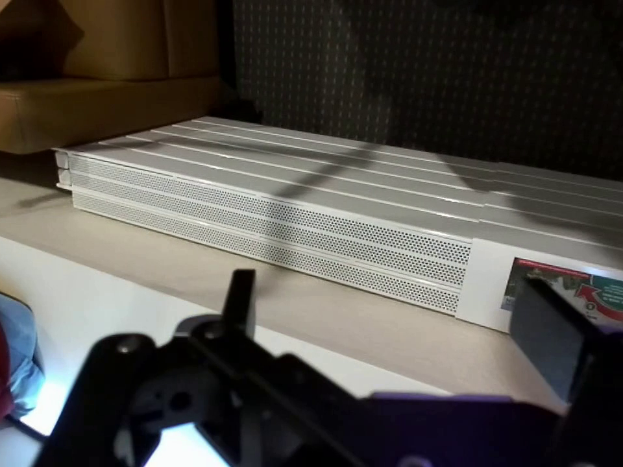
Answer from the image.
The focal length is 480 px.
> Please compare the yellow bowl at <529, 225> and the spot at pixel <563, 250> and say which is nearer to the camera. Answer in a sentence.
This image doesn't seem to have a yellow bowl in it.
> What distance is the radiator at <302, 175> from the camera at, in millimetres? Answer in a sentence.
It's 803 mm away.
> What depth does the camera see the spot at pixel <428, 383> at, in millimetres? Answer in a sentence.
The spot at pixel <428, 383> sits about 505 mm away.
